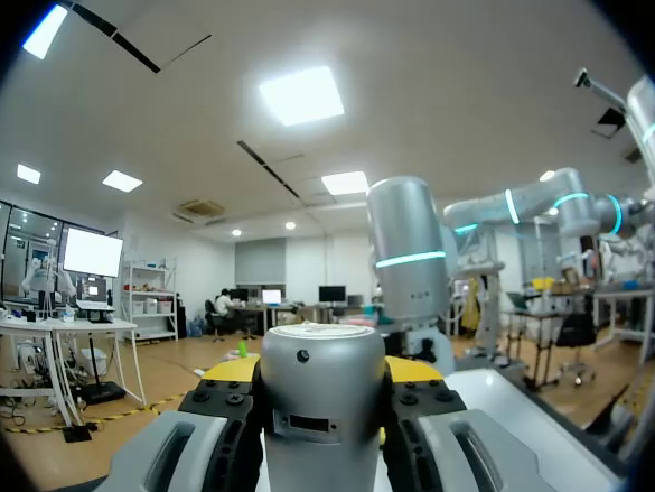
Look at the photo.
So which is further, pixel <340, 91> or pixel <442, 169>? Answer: pixel <442, 169>
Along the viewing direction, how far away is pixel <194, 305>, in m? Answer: 4.74
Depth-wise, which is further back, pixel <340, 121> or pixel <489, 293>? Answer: pixel <340, 121>
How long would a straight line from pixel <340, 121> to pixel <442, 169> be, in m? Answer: 1.72
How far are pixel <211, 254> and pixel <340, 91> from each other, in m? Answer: 4.98
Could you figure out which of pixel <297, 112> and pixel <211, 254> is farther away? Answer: pixel <211, 254>
